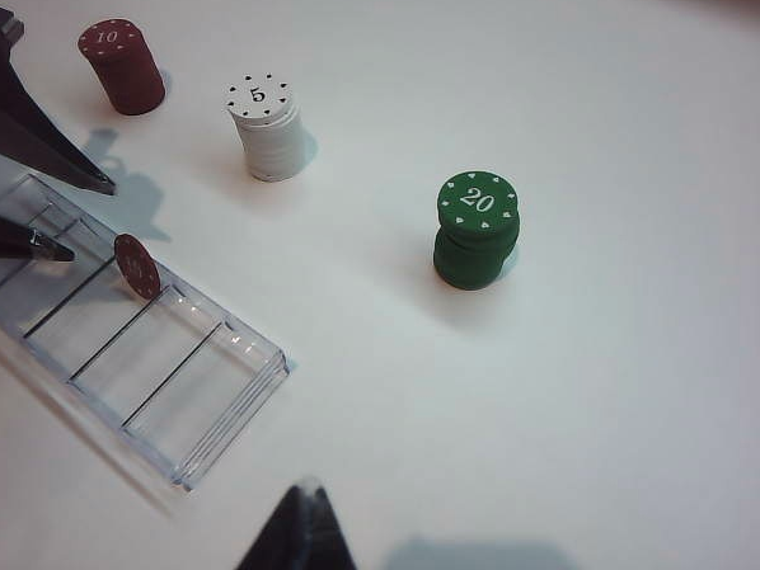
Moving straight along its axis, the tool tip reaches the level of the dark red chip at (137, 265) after 0.201 m.
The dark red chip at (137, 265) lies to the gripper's left.
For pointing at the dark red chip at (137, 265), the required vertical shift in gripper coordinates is down.
